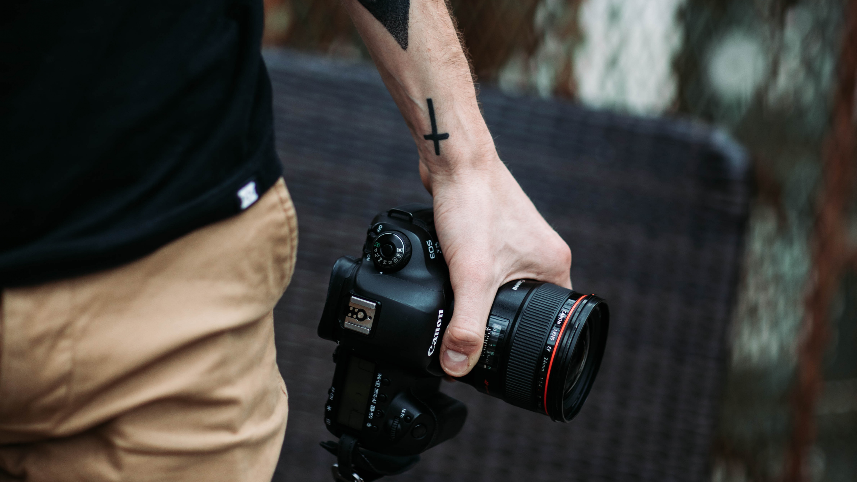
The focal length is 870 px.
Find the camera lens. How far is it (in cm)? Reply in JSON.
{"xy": [541, 348], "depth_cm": 56.0}
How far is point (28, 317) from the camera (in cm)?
39.8
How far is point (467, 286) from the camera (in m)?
0.540
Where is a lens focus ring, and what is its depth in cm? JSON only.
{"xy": [531, 343], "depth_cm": 56.3}
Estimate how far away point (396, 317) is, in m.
0.542
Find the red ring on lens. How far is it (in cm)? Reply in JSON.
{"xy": [554, 352], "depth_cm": 55.8}
